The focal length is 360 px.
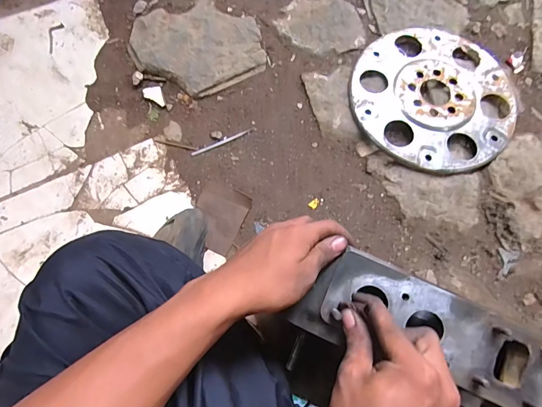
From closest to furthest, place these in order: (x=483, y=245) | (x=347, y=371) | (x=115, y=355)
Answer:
1. (x=115, y=355)
2. (x=347, y=371)
3. (x=483, y=245)

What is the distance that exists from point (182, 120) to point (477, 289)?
0.511 metres

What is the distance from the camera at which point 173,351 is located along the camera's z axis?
0.269 meters

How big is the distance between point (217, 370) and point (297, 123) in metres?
0.401

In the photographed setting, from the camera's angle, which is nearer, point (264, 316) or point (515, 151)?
point (264, 316)

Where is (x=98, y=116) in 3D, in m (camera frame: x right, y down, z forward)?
(-0.284, -0.143, 0.576)

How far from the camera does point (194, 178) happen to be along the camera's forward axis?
563 millimetres

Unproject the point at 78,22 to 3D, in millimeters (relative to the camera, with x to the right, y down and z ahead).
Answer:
(-336, -314, 607)

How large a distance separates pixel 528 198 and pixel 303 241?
0.439m

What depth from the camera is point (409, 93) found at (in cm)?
60.6

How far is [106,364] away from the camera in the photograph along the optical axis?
0.837 feet

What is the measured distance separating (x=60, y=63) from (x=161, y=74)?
0.580 feet

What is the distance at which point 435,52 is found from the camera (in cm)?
63.5

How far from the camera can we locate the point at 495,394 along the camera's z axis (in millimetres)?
348

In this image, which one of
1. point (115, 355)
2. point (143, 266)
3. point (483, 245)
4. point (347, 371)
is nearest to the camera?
point (115, 355)

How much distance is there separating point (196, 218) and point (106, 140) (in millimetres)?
239

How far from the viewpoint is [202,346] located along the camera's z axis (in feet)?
0.922

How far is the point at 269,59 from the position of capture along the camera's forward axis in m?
0.623

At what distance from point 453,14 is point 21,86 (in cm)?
75.7

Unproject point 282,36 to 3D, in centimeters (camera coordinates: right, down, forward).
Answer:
(1.9, -29.0, 63.7)

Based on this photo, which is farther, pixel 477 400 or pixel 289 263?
pixel 477 400

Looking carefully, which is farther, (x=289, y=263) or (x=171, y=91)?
(x=171, y=91)

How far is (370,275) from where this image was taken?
36.6 centimetres
